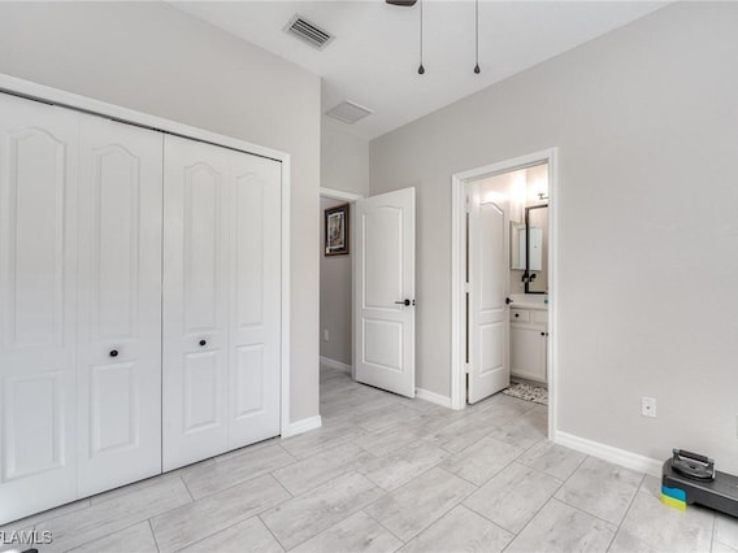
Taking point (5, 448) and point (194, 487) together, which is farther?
point (194, 487)

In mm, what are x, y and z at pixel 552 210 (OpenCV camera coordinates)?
(1352, -481, 2548)

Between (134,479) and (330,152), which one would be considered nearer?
(134,479)

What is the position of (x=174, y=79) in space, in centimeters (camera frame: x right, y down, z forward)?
(-120, -122, 221)

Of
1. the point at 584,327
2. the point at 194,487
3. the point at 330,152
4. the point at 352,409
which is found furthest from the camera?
the point at 330,152

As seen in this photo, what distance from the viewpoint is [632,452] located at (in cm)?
219

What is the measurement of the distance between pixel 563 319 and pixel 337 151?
278cm

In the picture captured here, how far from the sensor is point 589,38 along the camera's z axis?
2355 mm

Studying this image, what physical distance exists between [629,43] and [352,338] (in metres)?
3.49

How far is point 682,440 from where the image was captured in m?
2.00

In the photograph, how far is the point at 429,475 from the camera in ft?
6.97

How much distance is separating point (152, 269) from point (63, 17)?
4.44ft

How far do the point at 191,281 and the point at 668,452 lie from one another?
3.10 meters

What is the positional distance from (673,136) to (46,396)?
12.2ft

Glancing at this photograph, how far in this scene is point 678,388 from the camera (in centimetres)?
202

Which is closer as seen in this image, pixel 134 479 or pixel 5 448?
pixel 5 448

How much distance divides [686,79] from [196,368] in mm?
3442

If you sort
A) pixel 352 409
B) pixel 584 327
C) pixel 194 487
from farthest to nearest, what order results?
pixel 352 409, pixel 584 327, pixel 194 487

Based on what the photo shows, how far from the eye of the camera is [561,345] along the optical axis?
2.52m

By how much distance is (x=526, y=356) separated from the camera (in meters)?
3.93

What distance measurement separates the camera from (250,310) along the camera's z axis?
2522 millimetres

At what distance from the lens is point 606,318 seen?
91.1 inches

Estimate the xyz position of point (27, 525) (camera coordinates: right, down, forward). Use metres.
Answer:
(-1.63, 1.19, 1.73)
